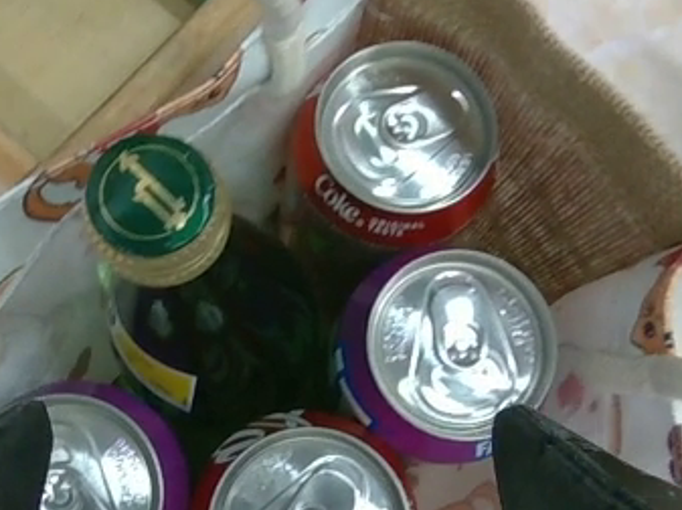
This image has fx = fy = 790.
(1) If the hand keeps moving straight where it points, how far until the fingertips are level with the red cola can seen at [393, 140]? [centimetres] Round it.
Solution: 11cm
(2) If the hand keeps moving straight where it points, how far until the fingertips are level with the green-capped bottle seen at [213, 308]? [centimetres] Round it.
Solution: 5cm
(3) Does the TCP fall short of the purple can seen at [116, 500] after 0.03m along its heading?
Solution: no
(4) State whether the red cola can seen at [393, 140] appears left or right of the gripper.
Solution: right
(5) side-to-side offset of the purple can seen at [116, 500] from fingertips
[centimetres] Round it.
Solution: left by 4cm
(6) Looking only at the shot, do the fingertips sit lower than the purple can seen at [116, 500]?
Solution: no
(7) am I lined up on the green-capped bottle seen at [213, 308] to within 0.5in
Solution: no
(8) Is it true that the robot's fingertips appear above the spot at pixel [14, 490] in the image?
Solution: yes
